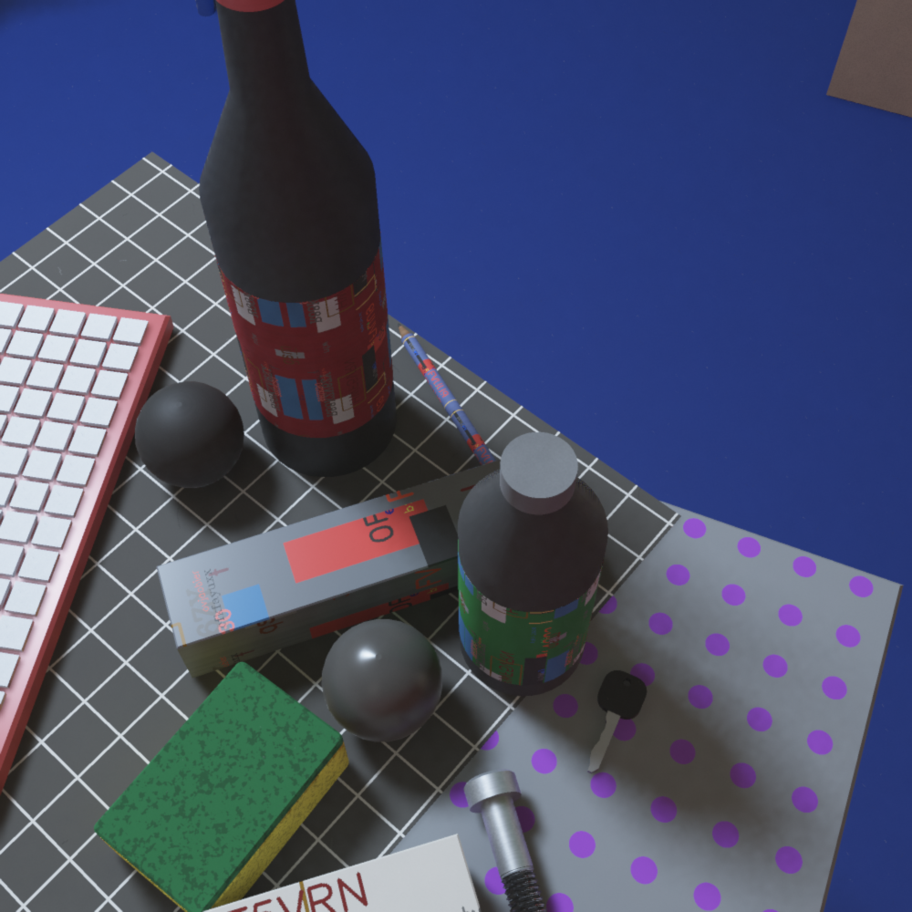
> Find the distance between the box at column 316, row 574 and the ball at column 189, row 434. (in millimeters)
about 100 millimeters
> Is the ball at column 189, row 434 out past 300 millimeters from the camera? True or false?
true
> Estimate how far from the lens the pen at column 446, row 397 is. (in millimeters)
about 669 millimeters
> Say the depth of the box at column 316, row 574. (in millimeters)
about 578 millimeters
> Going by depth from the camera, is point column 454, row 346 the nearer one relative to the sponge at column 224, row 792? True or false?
false
